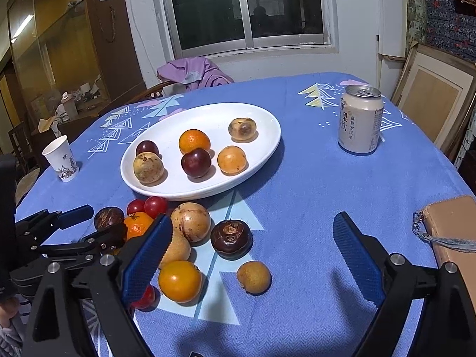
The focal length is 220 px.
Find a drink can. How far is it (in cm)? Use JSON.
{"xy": [359, 124], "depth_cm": 26.5}
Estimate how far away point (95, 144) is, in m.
0.46
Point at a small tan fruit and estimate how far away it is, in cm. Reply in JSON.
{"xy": [254, 277], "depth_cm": 15.2}
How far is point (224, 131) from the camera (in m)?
0.38
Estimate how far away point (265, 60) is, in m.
1.31
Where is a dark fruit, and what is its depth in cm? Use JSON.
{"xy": [231, 238], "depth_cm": 19.1}
